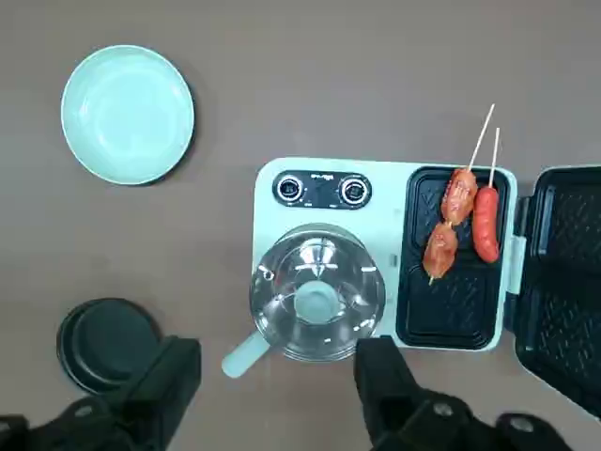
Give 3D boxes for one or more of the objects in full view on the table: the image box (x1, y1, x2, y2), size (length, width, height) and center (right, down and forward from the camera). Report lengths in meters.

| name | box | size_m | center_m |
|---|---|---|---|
| mint green plate | [61, 45, 194, 185] | [0.192, 0.191, 0.018] | [-0.253, -0.161, 0.537] |

